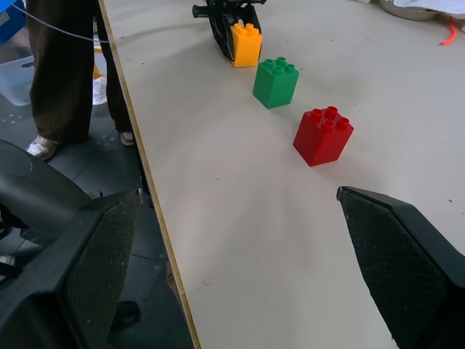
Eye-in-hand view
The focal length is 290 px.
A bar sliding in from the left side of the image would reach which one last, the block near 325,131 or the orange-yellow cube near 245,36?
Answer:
The block.
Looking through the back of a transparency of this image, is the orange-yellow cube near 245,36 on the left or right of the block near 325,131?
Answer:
Right.
